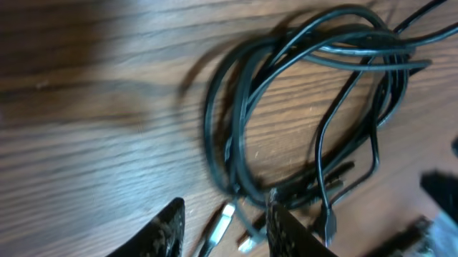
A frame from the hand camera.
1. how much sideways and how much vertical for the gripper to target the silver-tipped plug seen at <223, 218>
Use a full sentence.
Move 0 centimeters to the left and 6 centimeters down to align with the silver-tipped plug seen at <223, 218>.
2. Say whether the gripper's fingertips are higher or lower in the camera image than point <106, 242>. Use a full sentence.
The gripper's fingertips are higher in the camera image.
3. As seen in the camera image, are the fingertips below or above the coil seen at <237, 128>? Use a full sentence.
The fingertips appear below the coil seen at <237, 128> in the camera image.
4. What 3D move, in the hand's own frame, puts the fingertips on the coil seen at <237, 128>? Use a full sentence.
The coil seen at <237, 128> is 0 centimeters to the right, 2 centimeters up and 4 centimeters forward.
